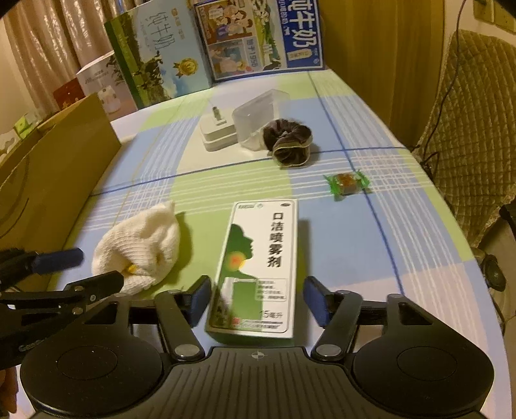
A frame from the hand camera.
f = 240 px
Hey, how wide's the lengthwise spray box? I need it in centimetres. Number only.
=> 4.9
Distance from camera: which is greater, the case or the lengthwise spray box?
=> case
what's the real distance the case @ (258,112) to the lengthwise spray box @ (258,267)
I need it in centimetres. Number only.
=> 22.4
